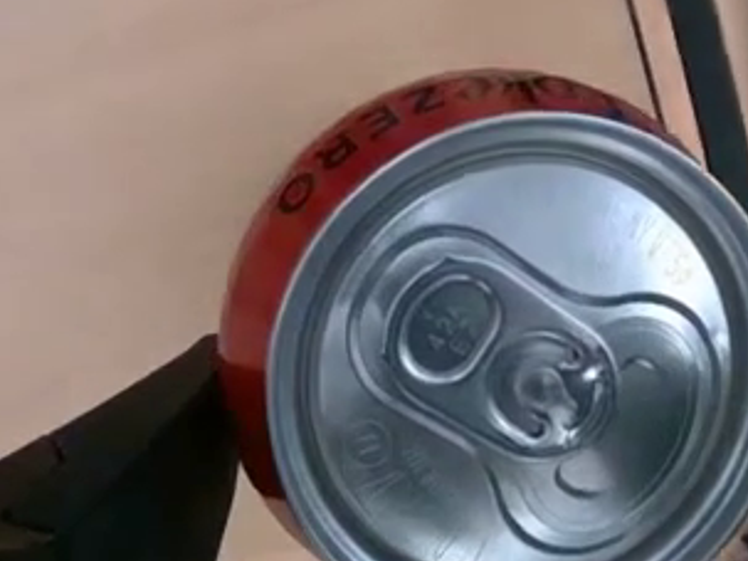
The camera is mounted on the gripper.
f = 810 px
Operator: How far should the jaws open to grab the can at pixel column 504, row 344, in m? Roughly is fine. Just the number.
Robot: 0.06
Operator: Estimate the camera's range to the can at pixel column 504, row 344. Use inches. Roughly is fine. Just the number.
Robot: 3
